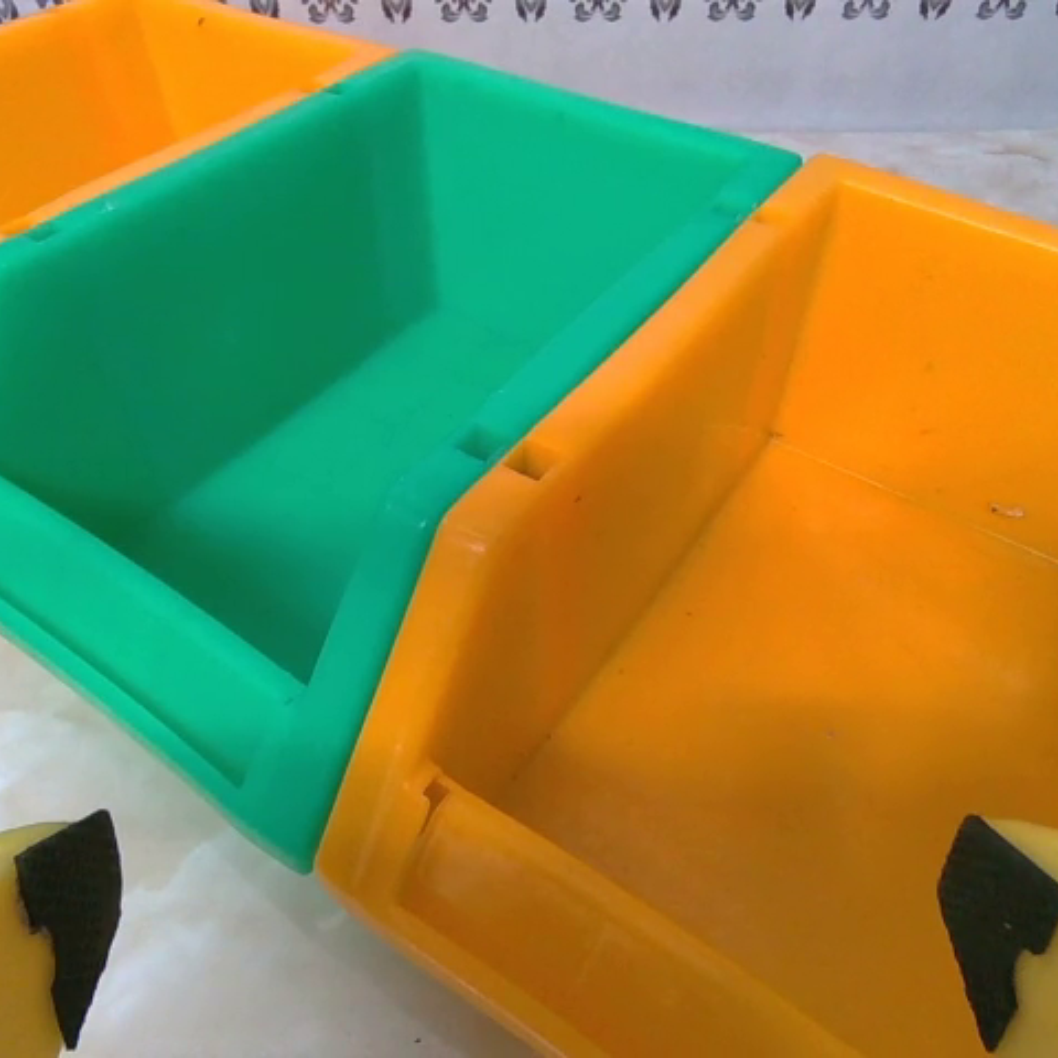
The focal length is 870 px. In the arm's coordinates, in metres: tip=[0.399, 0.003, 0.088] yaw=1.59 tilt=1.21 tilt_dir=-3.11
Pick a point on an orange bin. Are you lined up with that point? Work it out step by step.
Orange bin: at (854, 571)
Spot straight below the gripper: (534, 985)
Error right in the image ≈ 0.082 m
Error up in the image ≈ 0.105 m
Image right, in the arm's axes = (cos(yaw), sin(yaw)) = (cos(1.59), sin(1.59)) = (-0.019, 1.000)
Image up, in the arm's axes = (-sin(yaw), cos(yaw)) = (-1.000, -0.019)
Move = error right × image right + error up × image up = 0.082 × (-0.019, 1.000) + 0.105 × (-1.000, -0.019) = (-0.107, 0.080) m
Goal = tip + move = (0.399, 0.003) + (-0.107, 0.080) = (0.292, 0.083) m
Distance to move = √((-0.107)² + 0.080²) = 0.134 m
Lined up (within 0.02 m)? 0.134 ≥ 0.02, so no
